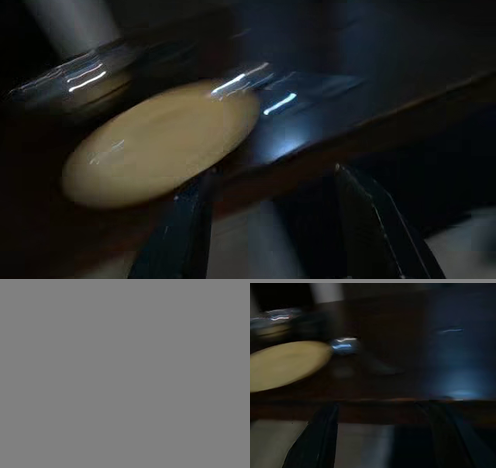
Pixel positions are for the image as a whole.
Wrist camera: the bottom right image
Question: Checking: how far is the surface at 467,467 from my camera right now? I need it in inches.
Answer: 2.7 inches

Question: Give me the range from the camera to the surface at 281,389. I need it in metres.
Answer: 0.395 metres

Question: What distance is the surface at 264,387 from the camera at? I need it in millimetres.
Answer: 381 millimetres

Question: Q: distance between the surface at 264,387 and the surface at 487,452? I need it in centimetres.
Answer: 38.7 centimetres

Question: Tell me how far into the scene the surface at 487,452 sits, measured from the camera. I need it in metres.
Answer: 0.072 metres

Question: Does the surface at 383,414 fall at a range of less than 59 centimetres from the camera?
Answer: yes

